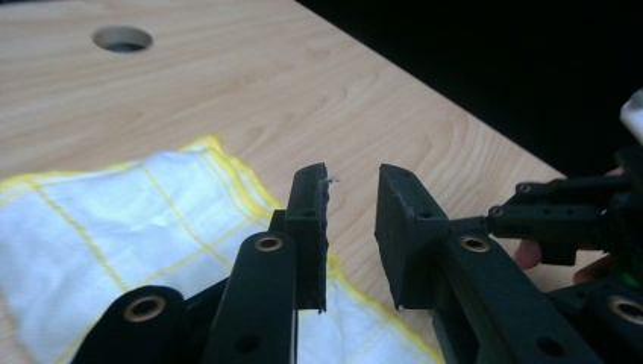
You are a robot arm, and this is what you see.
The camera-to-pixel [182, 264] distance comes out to 17.0 cm.
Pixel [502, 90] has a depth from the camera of 50.5 cm.
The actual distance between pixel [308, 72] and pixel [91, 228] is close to 25.7 cm.
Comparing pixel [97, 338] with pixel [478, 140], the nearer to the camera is pixel [97, 338].
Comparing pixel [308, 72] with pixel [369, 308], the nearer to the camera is pixel [369, 308].
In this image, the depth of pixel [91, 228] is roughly 15.8 cm.
